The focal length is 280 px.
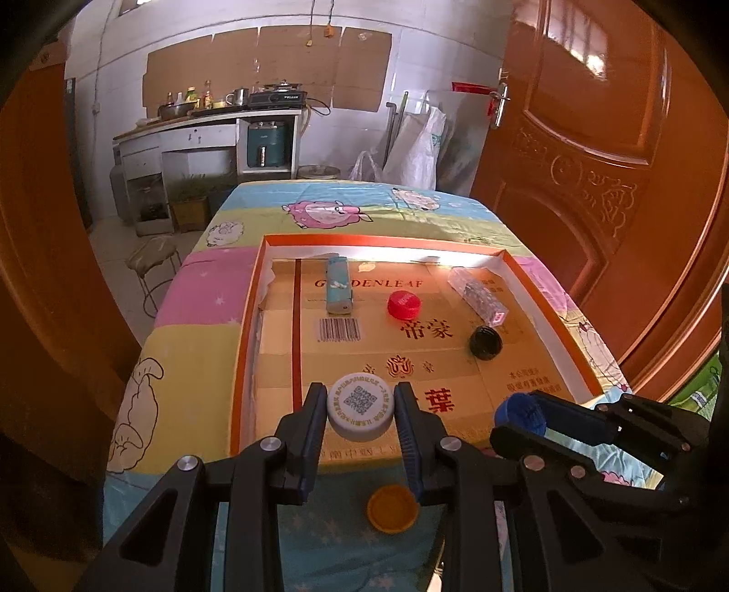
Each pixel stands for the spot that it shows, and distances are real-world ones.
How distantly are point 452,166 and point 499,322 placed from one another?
146.9 centimetres

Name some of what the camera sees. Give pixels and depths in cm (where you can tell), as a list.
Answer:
- cartoon-print cloth [182, 364]: 18.4 cm
- clear plastic box [479, 293]
- wooden door [606, 137]
- black cap [485, 343]: 22.7 cm
- light blue lighter [338, 292]: 24.4 cm
- orange cap [393, 508]: 13.4 cm

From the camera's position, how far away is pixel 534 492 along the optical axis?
0.053 m

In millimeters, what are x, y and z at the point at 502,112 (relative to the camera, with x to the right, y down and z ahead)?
(492, -724, 689)

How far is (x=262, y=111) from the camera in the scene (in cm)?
107.4

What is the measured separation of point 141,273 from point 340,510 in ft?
3.803

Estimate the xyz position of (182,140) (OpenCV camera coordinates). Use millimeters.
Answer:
(-1001, -990, 1080)

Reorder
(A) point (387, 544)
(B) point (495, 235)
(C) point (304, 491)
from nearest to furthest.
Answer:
(C) point (304, 491), (A) point (387, 544), (B) point (495, 235)

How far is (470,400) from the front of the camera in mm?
200

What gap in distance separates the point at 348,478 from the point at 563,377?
230 mm

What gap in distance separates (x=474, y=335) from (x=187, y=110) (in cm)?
178.6

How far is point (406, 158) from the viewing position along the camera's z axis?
123.2 cm

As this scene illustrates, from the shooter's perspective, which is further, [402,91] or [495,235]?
[402,91]

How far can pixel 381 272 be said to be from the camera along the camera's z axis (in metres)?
0.300

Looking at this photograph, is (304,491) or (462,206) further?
(462,206)

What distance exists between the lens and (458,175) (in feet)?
4.476

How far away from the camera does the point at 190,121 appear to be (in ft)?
3.263

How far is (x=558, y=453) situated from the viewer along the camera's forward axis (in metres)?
0.084
